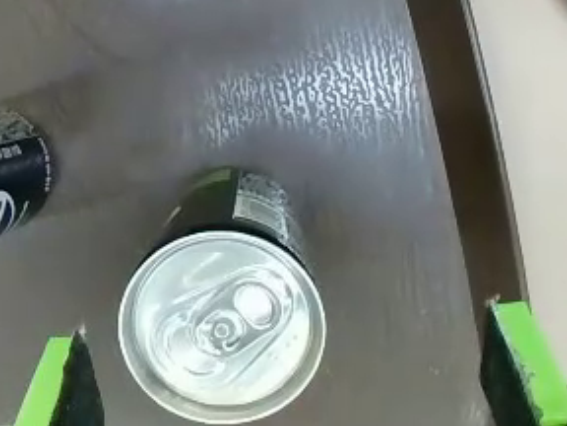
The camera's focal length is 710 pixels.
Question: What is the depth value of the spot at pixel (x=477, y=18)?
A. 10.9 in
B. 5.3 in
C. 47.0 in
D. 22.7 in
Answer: A.

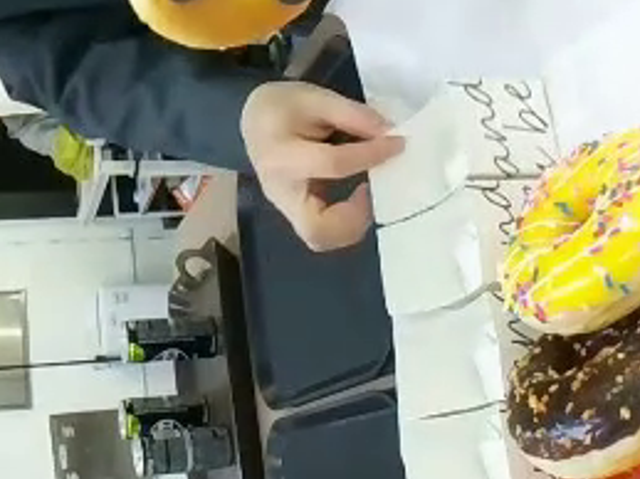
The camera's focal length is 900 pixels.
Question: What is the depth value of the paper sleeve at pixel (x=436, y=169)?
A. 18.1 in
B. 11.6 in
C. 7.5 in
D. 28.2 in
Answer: A.

